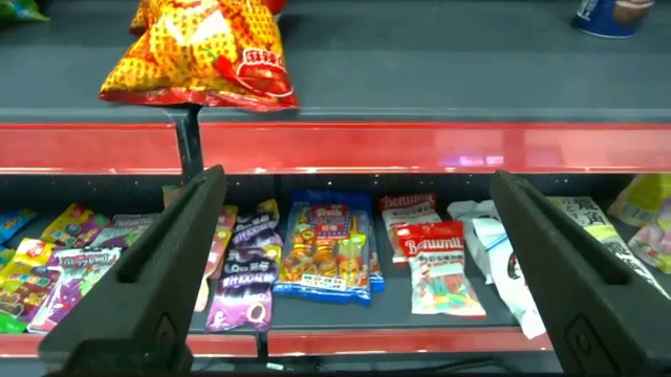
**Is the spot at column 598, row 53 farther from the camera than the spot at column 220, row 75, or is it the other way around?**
The spot at column 598, row 53

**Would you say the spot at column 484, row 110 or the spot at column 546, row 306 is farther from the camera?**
The spot at column 484, row 110

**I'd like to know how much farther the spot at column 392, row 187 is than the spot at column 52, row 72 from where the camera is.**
About 15.7 inches

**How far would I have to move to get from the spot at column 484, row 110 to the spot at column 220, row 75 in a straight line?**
About 7.8 inches

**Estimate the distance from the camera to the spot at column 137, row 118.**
About 10.1 inches

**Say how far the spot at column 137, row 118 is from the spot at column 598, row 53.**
About 17.2 inches

